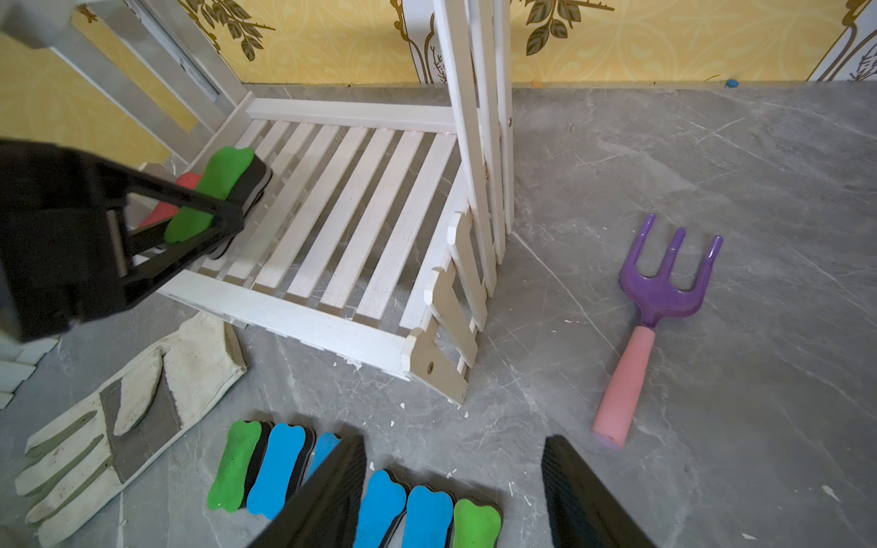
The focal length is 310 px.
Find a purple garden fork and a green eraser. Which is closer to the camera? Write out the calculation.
Purple garden fork: pixel (662, 301), depth ≈ 29.6 cm
Green eraser: pixel (476, 520), depth ≈ 24.2 cm
Compare the depths: 24.2 < 29.6
Answer: green eraser
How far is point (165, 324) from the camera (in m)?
0.41
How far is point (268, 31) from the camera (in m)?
0.56
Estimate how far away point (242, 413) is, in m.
0.34
